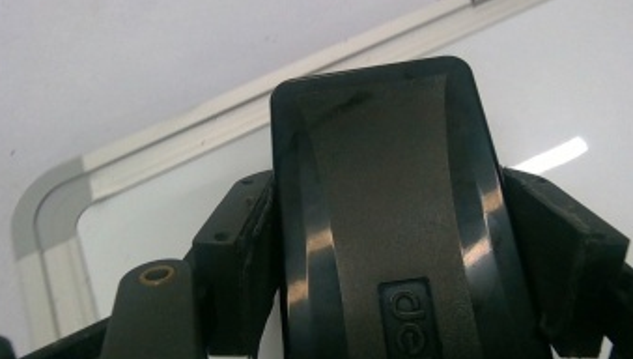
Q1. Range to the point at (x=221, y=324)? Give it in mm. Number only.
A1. 70

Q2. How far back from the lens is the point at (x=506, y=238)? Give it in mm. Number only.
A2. 76

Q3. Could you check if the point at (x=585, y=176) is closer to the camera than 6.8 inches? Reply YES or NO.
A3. YES

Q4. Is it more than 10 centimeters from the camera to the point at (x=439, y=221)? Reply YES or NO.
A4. NO

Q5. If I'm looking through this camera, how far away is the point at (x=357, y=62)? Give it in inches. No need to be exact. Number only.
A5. 5

